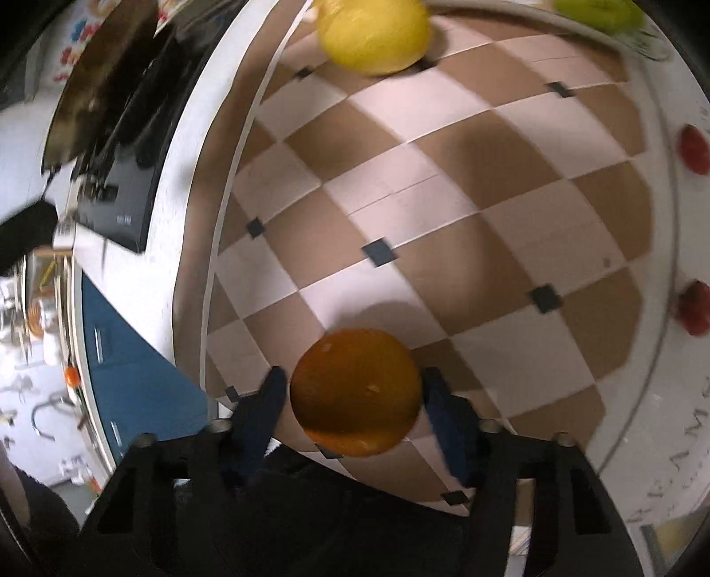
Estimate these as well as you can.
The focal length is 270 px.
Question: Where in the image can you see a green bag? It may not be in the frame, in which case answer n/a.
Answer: n/a

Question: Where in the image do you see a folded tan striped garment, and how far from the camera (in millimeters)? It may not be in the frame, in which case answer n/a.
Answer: n/a

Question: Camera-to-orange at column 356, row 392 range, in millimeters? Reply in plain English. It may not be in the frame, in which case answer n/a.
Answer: About 91 mm from the camera.

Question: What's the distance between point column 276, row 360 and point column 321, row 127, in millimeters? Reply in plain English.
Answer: Roughly 153 mm.

